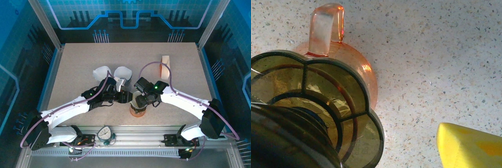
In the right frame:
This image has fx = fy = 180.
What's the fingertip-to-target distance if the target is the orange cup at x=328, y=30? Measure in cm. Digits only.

6.7

